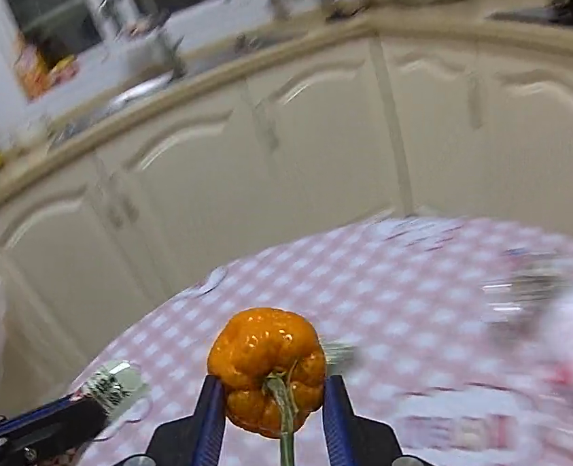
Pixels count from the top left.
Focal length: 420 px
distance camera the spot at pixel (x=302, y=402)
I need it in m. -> Estimated at 0.113 m.
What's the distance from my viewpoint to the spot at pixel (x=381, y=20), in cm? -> 108.0 cm.
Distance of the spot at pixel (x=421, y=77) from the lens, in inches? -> The camera is 41.6 in from the spot at pixel (x=421, y=77).
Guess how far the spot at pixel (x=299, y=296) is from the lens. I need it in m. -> Roughly 0.345 m.
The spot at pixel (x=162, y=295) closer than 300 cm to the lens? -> yep
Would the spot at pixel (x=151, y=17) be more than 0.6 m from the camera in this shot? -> yep
